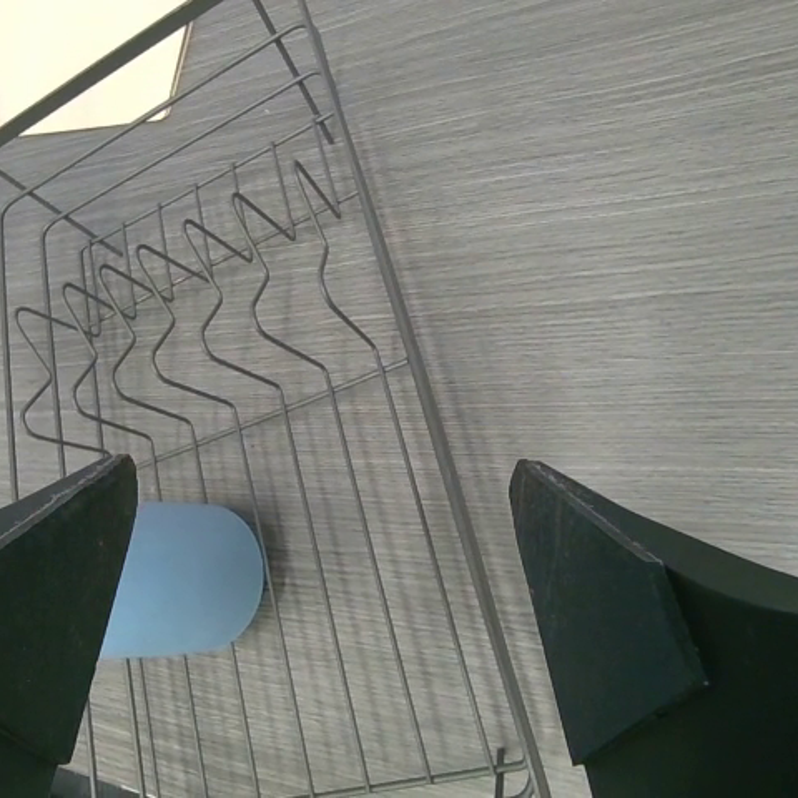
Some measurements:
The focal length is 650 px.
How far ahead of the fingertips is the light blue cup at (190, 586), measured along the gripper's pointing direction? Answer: Approximately 4.0 cm.
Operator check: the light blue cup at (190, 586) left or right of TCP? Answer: The answer is left.
